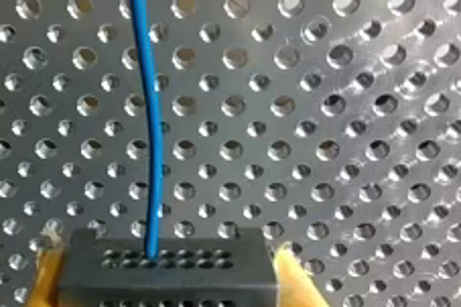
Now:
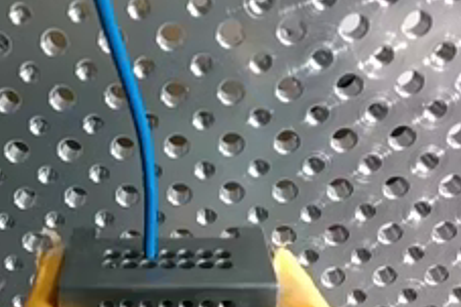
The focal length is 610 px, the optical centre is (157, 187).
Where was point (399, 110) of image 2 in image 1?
[426, 127]
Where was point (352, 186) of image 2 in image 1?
[381, 189]
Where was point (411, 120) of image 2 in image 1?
[436, 136]
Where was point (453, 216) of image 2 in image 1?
out of view
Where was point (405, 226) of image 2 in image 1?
[424, 226]
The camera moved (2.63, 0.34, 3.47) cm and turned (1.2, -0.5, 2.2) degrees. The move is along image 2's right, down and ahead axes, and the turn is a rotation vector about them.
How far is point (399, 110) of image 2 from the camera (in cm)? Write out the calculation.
In image 1: (426, 127)
Lens distortion: small
Corrected for the turn = (426, 127) rotated by (-1.2, 0.5, -2.2) degrees = (430, 129)
Shift in x = 430 - 399 = 31 px
Pixels from centre = 430 - 157 = 273 px
Depth = (focal length × move right - pixels from centre × move ahead) / shift = (610 × 2.63 - 273 × 3.47) / 31 = (1604.3 - 947.31) / 31 = 656.99 / 31 = 21.2 cm
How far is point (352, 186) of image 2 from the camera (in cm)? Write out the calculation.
In image 1: (381, 189)
Lens distortion: small
Corrected for the turn = (381, 189) rotated by (-1.2, 0.5, -2.2) degrees = (387, 193)
Shift in x = 387 - 352 = 35 px
Pixels from centre = 387 - 157 = 230 px
Depth = (focal length × move right - pixels from centre × move ahead) / shift = (610 × 2.63 - 230 × 3.47) / 35 = (1604.3 - 798.1) / 35 = 806.2 / 35 = 23.0 cm
